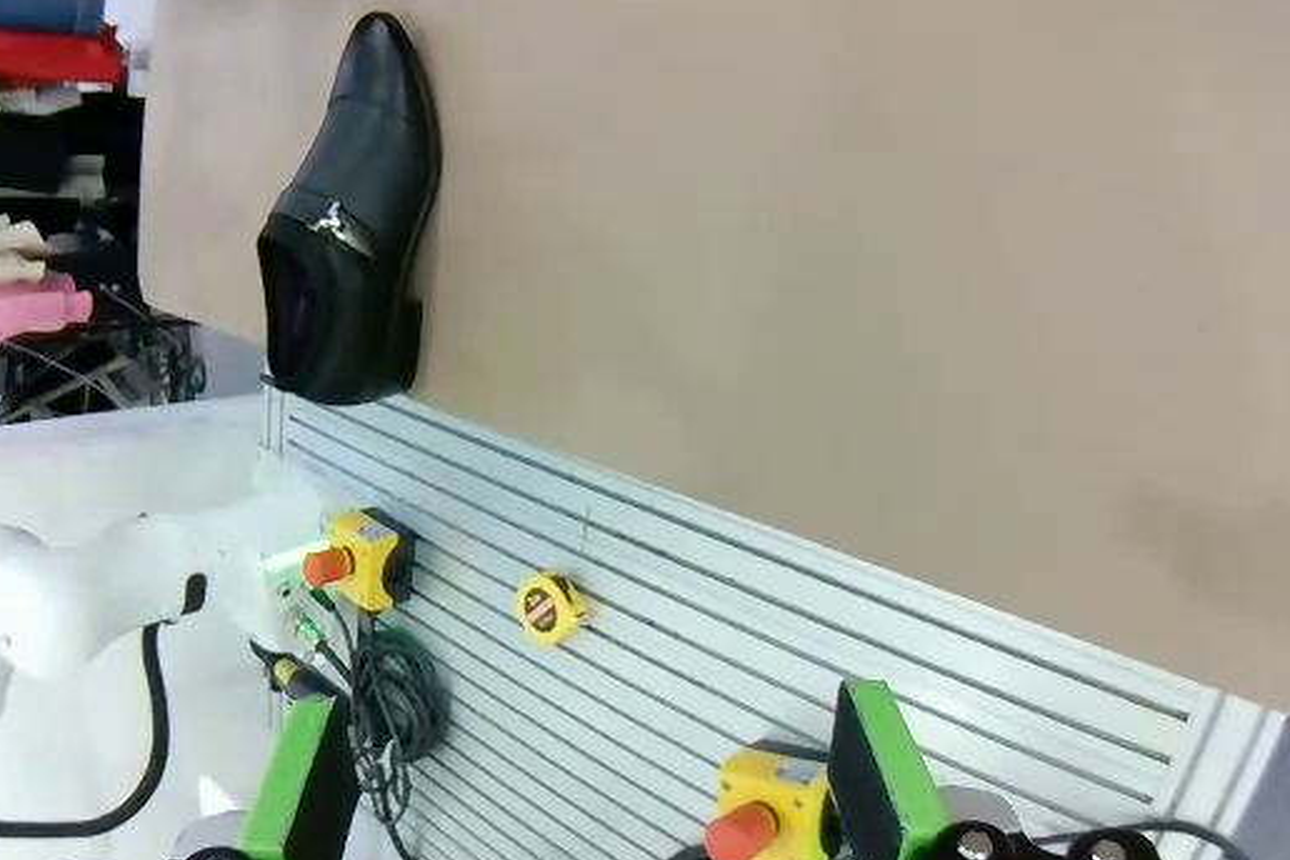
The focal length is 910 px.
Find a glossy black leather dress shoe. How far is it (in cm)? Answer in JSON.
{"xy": [341, 233], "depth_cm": 55.6}
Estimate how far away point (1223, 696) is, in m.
0.41
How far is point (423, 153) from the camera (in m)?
0.57
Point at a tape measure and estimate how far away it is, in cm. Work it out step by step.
Location: (553, 608)
Edges: (529, 580), (569, 634)
Span in pixels = sqrt((569 - 529)**2 + (634 - 580)**2) = 67 px
Physical span ~ 5.7 cm
Depth = focal length * physical span / span in pixels = 910 * 5.7 / 67 = 77.4 cm
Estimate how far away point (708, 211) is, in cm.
45.4
